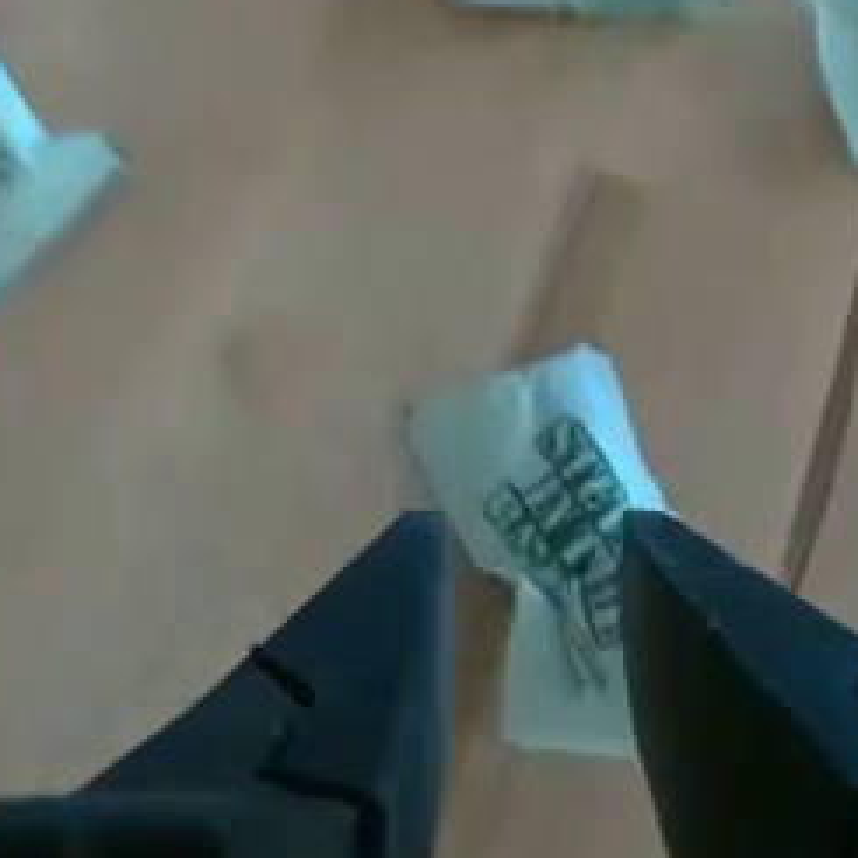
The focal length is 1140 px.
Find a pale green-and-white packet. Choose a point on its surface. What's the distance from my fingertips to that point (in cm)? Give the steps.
Where the fingertips would meet: at (557, 576), depth ≈ 10.9 cm
Pale green-and-white packet: at (520, 436), depth ≈ 14.6 cm
Forward = object depth - fingertip depth = 14.6 - 10.9 = 3.7 cm
Right of the fingertips ≈ -0.1 cm
Down from the fingertips ≈ -1.2 cm
Straight-line distance = √(forward² + right² + down²) = √(3.7² + (-0.1)² + (-1.2)²) = 3.9 cm
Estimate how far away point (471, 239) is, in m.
0.16
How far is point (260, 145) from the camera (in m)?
0.17
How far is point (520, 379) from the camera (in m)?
0.15
